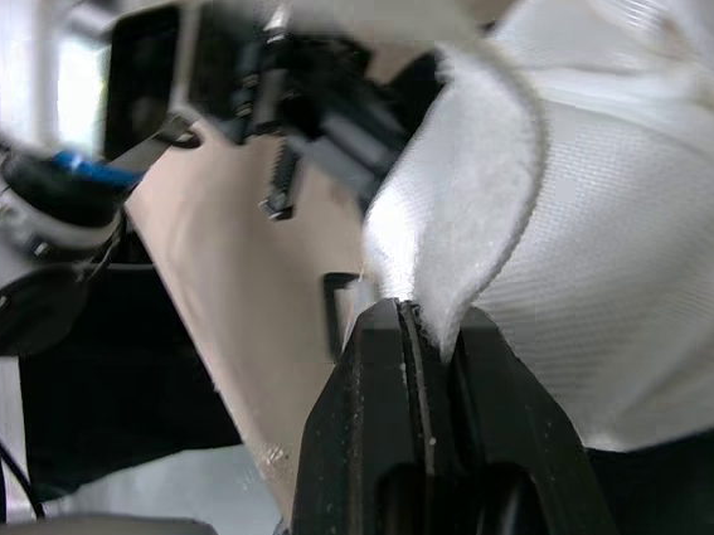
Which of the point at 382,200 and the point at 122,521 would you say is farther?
the point at 122,521

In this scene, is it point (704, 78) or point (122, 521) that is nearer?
point (704, 78)

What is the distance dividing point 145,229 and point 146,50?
28.5 cm

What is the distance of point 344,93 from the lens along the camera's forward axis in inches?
5.90

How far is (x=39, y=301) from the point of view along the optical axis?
256mm

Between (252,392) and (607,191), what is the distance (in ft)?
0.707

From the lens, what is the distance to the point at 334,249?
0.211 metres

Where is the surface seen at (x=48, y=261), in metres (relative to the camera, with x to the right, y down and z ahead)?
(-0.153, -0.003, 0.244)

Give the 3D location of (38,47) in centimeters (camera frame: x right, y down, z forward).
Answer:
(-7.6, -5.3, 11.8)

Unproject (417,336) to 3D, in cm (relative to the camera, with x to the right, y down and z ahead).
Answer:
(0.9, 1.0, 7.2)

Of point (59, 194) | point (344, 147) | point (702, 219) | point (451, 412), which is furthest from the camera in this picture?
point (59, 194)

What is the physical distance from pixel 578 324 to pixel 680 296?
1.9cm

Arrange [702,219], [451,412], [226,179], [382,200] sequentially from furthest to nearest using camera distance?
[226,179], [382,200], [702,219], [451,412]

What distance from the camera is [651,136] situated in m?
0.097

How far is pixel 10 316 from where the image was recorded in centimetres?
24.9

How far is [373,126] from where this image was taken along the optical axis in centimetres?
14.6

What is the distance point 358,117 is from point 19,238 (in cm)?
18.2

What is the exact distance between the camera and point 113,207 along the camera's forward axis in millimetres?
254

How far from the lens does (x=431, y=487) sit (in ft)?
0.185

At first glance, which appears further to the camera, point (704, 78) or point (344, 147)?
point (344, 147)

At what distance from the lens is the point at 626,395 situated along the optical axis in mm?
90

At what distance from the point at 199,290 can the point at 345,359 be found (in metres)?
0.267

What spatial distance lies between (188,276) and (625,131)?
29.0 centimetres
